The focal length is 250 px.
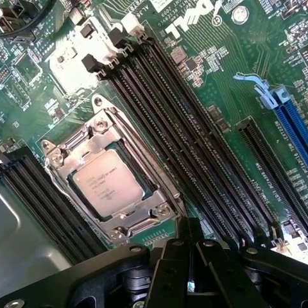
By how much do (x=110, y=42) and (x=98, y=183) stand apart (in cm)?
8.9

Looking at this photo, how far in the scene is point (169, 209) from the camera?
16.7 centimetres

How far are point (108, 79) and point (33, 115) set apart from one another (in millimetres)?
69

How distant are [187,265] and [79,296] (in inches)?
1.46

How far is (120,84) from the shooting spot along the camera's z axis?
0.487 feet

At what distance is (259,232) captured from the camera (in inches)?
6.01

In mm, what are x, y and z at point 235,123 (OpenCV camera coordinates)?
(46, -17, 141)

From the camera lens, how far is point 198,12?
128 millimetres

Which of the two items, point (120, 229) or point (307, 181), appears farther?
point (120, 229)

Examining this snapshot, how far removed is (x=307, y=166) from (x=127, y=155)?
0.350 ft

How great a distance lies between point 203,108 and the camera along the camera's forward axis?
14.3 cm

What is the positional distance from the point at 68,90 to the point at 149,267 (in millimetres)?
121

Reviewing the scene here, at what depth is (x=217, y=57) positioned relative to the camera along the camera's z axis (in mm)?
132

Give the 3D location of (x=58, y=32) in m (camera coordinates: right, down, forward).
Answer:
(-0.058, -0.074, 0.156)

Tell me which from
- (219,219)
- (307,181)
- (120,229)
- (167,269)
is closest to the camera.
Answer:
(167,269)

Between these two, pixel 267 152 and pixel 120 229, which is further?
pixel 120 229

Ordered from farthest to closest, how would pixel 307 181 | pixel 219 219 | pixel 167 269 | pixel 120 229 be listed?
pixel 120 229
pixel 219 219
pixel 307 181
pixel 167 269

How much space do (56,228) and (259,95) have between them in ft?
0.59

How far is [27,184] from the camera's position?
0.20m

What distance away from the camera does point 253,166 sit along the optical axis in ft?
0.48

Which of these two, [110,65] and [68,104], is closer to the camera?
[110,65]

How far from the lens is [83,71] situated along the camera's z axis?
0.16 m

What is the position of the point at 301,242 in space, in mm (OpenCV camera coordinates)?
(91, 55, 148)
